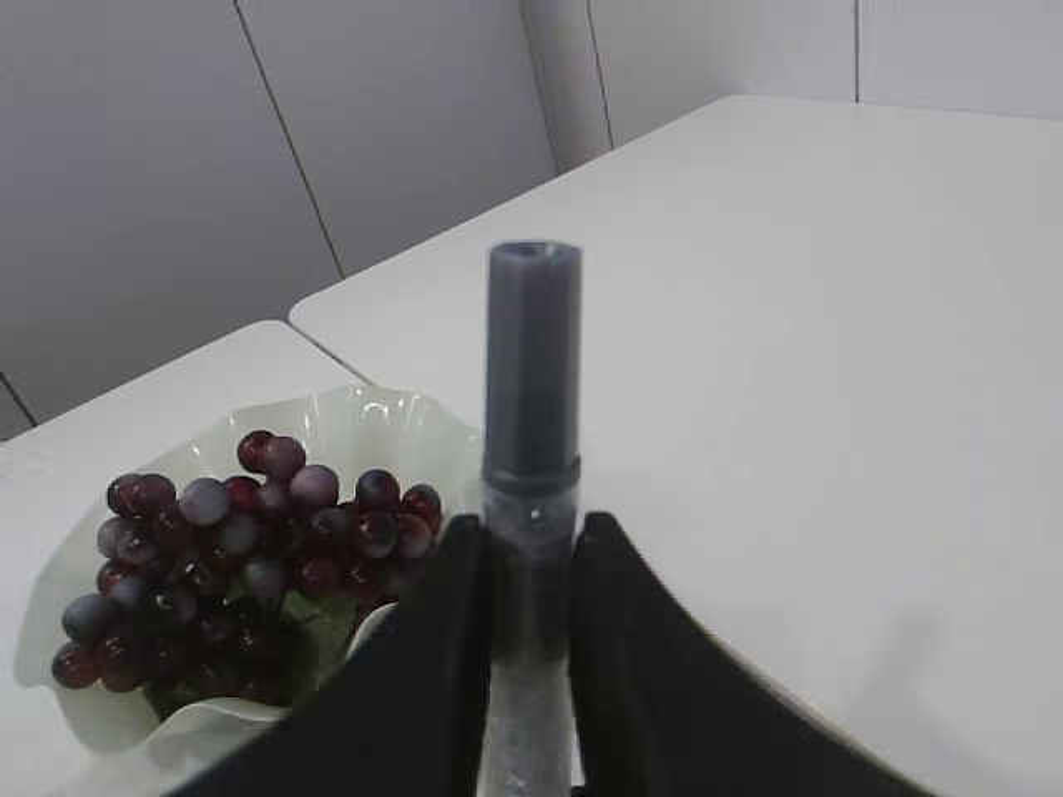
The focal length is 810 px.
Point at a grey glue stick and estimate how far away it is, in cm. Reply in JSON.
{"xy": [532, 364], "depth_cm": 10.4}
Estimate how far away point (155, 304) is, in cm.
101.0
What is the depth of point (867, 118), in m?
0.81
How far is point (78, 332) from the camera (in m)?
0.97
